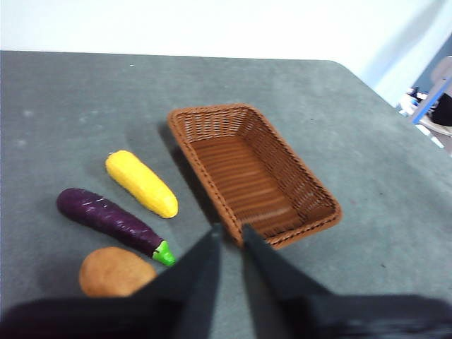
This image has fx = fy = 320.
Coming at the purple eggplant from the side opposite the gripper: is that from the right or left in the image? left
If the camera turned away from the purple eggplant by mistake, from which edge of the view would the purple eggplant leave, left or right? left
